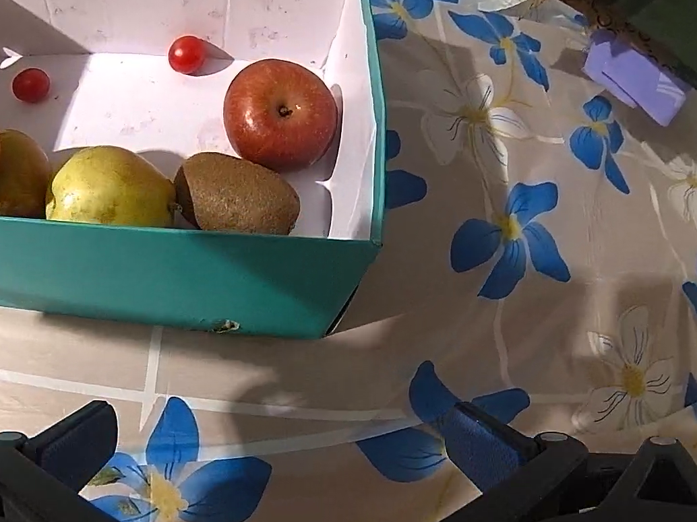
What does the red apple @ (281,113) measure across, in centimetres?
6.4
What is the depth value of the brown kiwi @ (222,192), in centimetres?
25.3
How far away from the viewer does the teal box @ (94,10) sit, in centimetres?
29.3
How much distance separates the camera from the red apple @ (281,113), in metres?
0.264
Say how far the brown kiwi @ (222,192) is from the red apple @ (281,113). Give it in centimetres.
5.6
